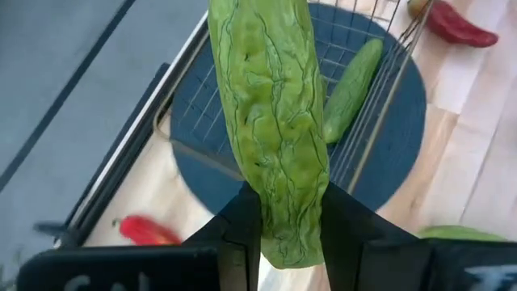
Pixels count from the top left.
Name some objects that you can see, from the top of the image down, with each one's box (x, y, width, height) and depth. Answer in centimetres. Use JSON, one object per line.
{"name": "green vegetable", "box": [208, 0, 121, 268], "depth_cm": 8.3}
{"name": "red chili pepper", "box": [408, 0, 90, 48], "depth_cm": 36.0}
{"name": "metal wire basket", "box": [154, 0, 279, 194], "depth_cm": 42.2}
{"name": "dark blue round placemat", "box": [170, 4, 256, 209], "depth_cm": 42.5}
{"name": "green vegetable", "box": [323, 39, 60, 104], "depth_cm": 35.0}
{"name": "red chili pepper", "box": [120, 215, 61, 31], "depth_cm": 36.0}
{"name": "green vegetable", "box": [417, 226, 89, 15], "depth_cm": 28.6}

